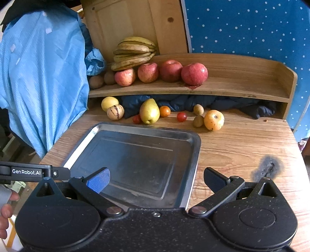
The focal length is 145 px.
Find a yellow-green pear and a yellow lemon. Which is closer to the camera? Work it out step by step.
Yellow-green pear: at (149, 111), depth ≈ 35.2 cm
Yellow lemon: at (110, 103), depth ≈ 42.8 cm
Compare the depths: 35.2 < 42.8
Answer: yellow-green pear
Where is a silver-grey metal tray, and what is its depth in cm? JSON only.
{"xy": [147, 135], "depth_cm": 34.2}
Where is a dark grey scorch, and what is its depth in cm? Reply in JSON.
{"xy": [268, 169], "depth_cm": 20.9}
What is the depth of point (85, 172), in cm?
29.2
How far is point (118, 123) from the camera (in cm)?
38.4
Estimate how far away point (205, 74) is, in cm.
32.3
